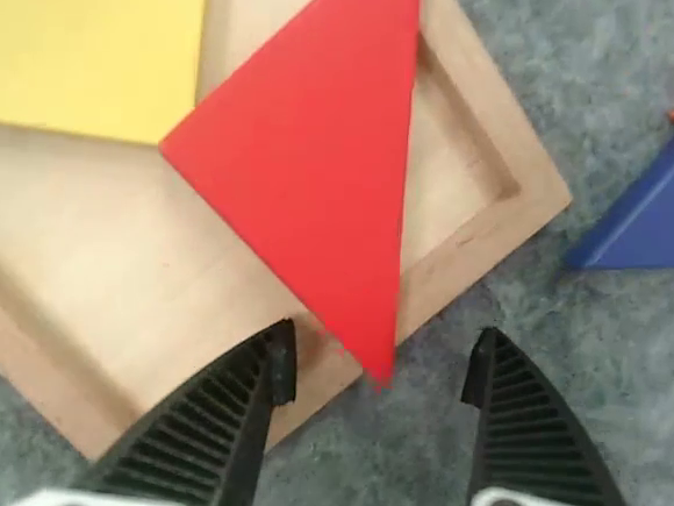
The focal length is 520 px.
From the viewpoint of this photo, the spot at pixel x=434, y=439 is 13.6 centimetres away.
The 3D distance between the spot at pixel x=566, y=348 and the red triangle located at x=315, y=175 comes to 8.3 centimetres.
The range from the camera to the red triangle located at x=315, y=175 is 10.4 centimetres.
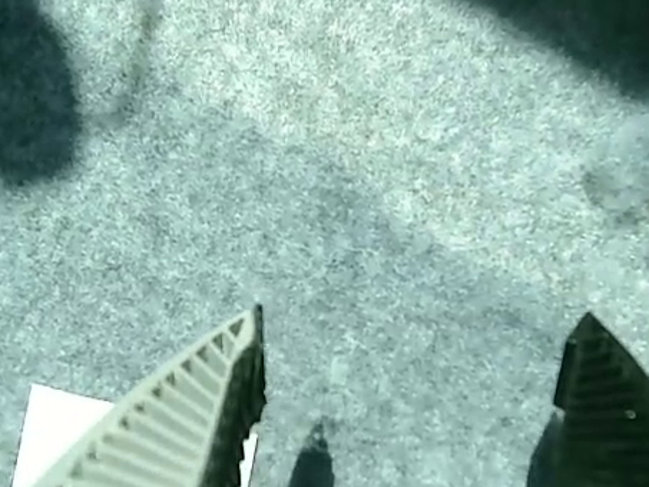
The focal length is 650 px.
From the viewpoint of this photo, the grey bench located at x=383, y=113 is 17.3 centimetres away.
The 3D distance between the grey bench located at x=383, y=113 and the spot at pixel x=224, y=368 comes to 9.2 centimetres.
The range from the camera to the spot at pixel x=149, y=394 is 9.9 centimetres.
